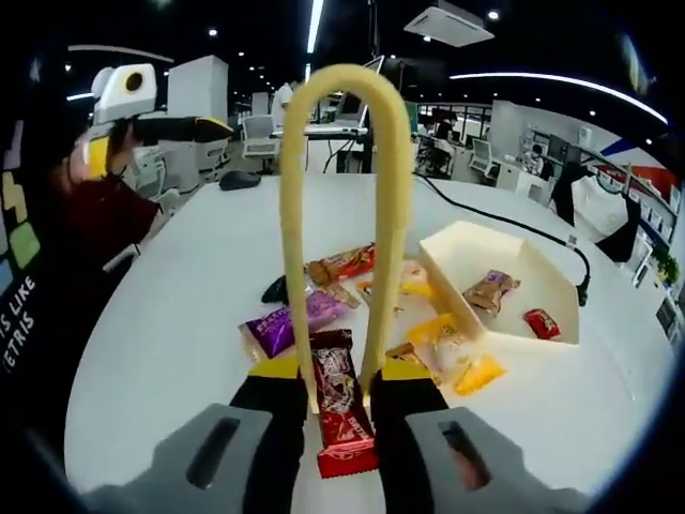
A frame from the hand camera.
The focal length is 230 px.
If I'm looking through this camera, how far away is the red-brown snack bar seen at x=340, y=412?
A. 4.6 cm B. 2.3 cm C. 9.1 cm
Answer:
C
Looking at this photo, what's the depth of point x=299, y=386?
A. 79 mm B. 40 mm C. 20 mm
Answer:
A
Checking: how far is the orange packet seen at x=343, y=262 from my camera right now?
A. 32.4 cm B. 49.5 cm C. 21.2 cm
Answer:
C
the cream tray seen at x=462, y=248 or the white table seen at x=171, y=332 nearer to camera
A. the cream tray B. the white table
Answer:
B
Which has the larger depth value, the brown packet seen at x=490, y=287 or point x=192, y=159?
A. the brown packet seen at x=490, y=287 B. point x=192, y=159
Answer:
B
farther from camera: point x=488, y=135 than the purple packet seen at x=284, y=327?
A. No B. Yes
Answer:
B
